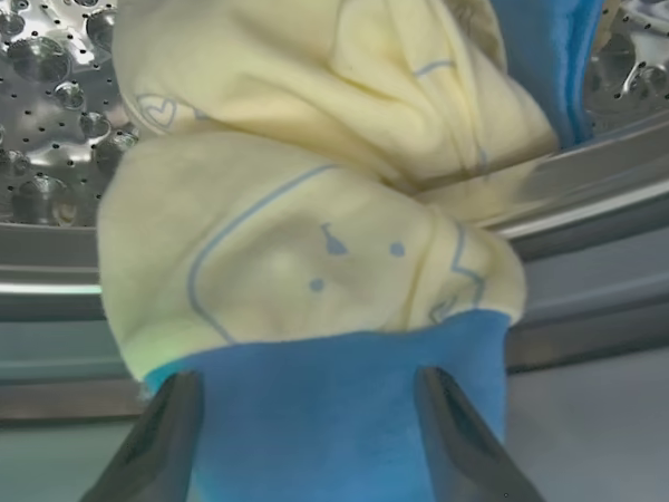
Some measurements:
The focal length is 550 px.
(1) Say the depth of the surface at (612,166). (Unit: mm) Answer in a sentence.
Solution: That's 119 mm.
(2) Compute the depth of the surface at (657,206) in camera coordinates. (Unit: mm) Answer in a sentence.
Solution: The surface at (657,206) sits about 109 mm away.
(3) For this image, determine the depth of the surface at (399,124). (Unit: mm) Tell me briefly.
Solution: Somewhere near 127 mm.
